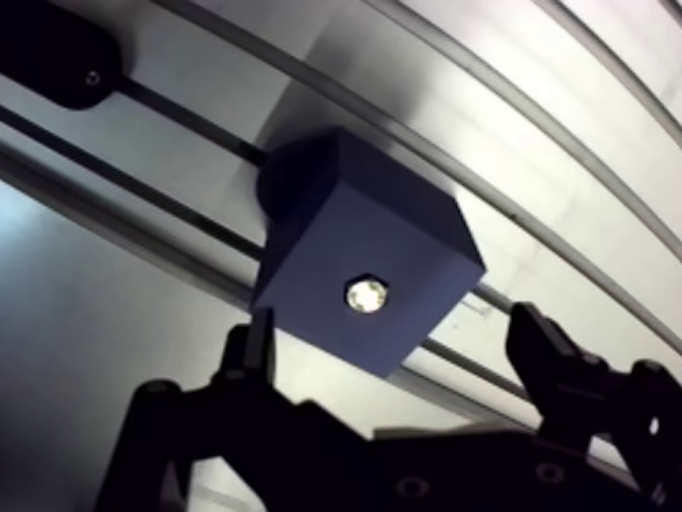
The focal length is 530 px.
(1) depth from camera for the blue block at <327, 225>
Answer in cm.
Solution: 20.3cm
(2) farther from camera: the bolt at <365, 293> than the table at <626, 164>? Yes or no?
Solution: no
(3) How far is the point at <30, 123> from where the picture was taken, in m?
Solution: 0.253m
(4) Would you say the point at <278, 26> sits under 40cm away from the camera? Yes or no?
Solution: yes
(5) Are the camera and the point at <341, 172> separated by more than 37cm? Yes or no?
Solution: no
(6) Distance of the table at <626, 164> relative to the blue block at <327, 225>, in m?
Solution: 0.182m
